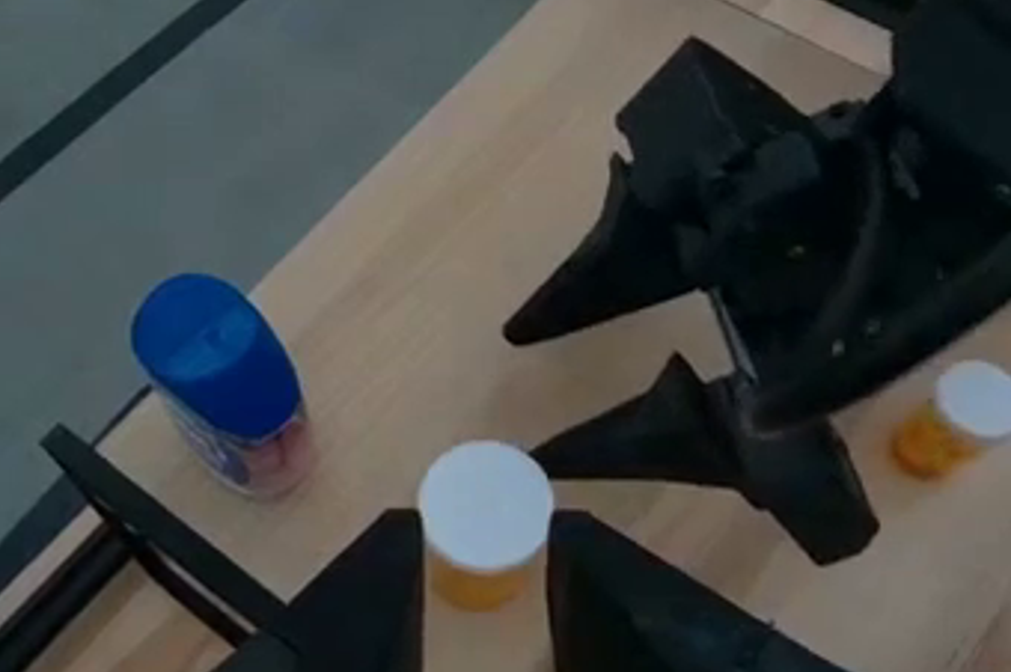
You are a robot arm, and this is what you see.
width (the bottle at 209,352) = 4 cm
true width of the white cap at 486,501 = 4 cm
